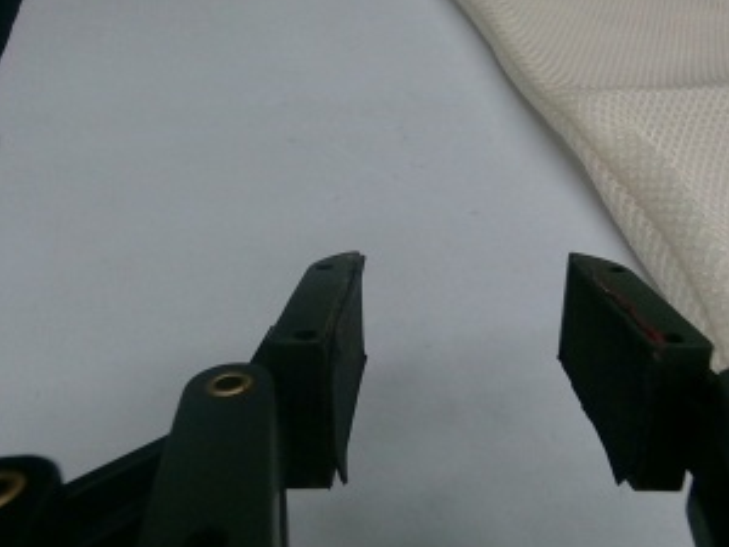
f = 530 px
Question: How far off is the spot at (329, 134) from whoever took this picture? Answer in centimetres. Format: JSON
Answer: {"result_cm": 23}

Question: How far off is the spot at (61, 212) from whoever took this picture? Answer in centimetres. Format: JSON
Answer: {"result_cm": 19}

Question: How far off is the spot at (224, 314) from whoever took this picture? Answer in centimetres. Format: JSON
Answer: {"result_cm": 17}

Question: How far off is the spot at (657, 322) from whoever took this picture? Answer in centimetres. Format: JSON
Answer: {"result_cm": 8}

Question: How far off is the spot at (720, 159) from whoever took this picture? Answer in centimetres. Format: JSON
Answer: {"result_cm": 21}

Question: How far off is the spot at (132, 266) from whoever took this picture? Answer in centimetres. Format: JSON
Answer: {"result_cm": 18}

